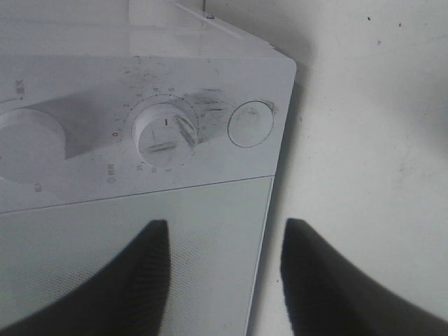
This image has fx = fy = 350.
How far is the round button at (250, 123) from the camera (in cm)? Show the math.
Real size ~ 3.5 cm
Opposite edges: (233, 141), (268, 106)
Size in the image = sqrt((268 - 233)**2 + (141 - 106)**2) = 49 px
Distance = focal length * real size / size in the image = 350 * 3.5 / 49 = 25.0 cm
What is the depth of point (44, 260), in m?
0.23
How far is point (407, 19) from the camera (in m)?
0.18
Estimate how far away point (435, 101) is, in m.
0.17
